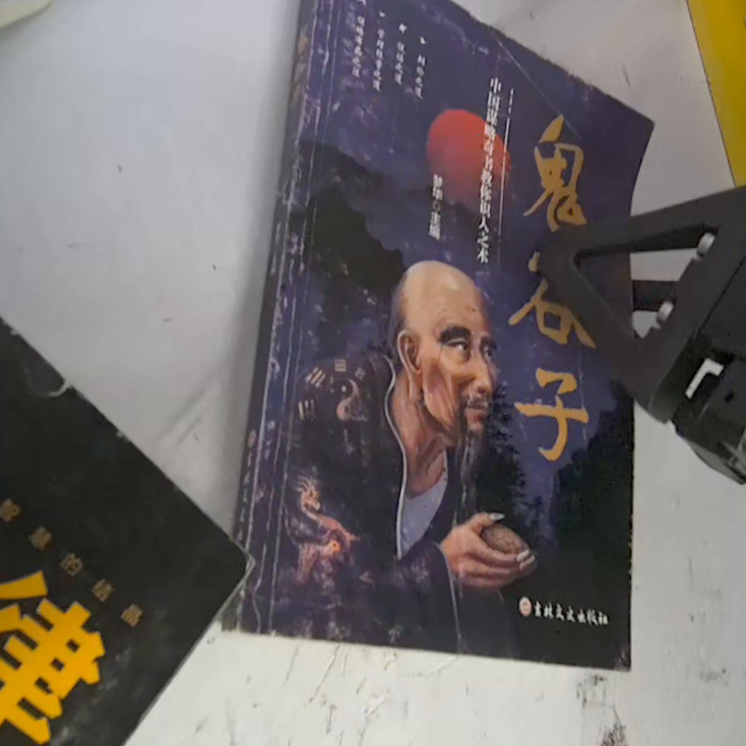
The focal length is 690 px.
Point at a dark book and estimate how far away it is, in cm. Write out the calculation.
Location: (443, 422)
Edges: (427, 648), (490, 28)
Span in pixels = √((490 − 427)² + (648 − 28)²) = 623 px
Physical span ≈ 20.8 cm
Depth = focal length × physical span ÷ span in pixels = 690 × 20.8 ÷ 623 = 23.0 cm
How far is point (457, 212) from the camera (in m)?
0.23
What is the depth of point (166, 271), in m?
0.19
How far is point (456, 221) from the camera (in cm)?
23.3
